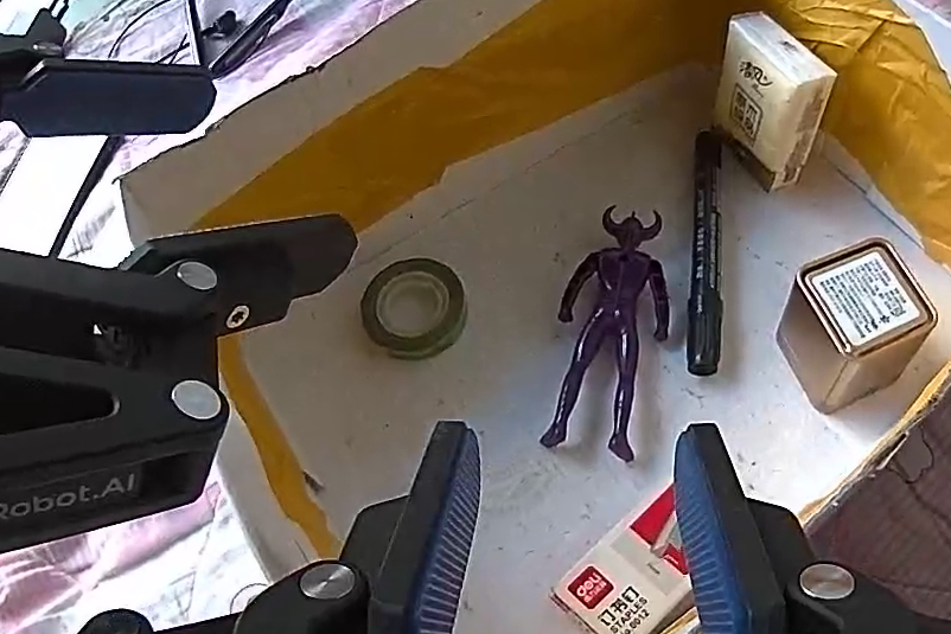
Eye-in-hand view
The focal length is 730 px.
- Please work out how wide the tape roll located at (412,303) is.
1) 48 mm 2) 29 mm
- 1) 48 mm
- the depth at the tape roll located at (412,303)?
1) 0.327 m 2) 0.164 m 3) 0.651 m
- 1) 0.327 m
